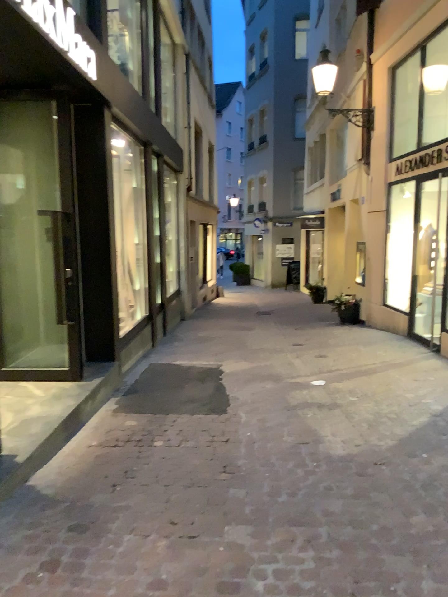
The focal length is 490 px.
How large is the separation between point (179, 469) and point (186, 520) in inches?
24.6

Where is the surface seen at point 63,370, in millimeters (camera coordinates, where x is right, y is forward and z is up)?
(-1525, 4695, -752)

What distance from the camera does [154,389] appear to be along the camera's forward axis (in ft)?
16.0

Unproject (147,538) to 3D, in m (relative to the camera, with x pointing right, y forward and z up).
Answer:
(-0.36, 2.31, -1.16)

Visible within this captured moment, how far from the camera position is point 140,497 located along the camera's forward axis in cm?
272

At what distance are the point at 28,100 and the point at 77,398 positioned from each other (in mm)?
2636

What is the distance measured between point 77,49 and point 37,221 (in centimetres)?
153

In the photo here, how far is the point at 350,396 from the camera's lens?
15.4 feet

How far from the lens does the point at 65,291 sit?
14.8ft

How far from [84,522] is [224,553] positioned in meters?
0.73

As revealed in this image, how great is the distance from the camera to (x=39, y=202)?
447cm

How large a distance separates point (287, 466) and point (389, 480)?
63cm

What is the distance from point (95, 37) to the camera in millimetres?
4352

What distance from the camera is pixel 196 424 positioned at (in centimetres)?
393

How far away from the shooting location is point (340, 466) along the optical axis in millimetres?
3178

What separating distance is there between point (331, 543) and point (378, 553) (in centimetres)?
21

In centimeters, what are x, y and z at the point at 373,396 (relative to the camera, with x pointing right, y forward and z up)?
(143, 470, -100)

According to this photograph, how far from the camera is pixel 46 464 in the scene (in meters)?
3.07
